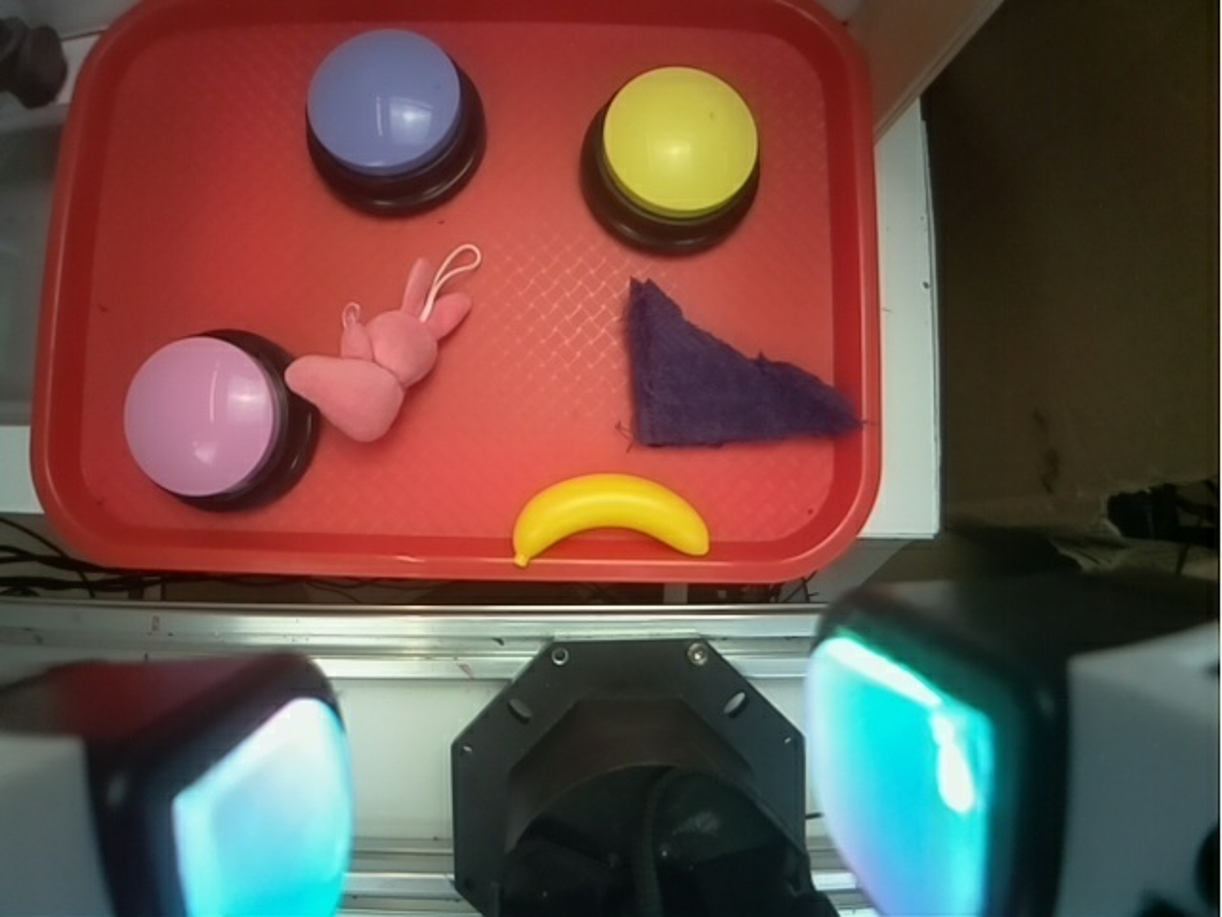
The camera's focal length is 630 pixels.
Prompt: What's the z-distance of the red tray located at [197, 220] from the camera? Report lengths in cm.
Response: Approximately 30.5 cm.

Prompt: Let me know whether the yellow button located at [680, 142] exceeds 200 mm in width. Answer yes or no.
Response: No.

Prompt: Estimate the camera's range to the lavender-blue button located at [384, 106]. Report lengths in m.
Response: Approximately 0.279 m.

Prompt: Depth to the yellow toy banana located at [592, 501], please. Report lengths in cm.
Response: Approximately 28.6 cm.

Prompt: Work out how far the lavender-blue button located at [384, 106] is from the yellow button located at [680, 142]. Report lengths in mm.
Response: Approximately 137 mm.

